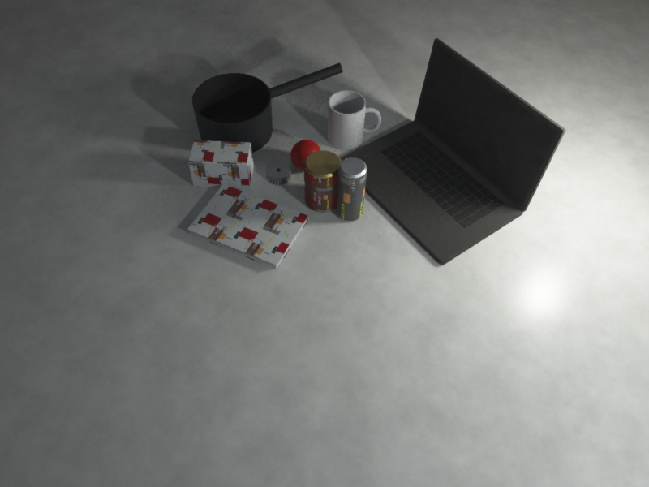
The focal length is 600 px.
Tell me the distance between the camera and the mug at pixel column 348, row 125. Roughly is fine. 128 centimeters
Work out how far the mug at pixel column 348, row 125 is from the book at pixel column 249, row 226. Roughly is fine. 31 centimeters
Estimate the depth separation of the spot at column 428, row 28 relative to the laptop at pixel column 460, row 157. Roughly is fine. 32 centimeters
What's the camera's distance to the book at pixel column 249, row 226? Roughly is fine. 118 centimeters
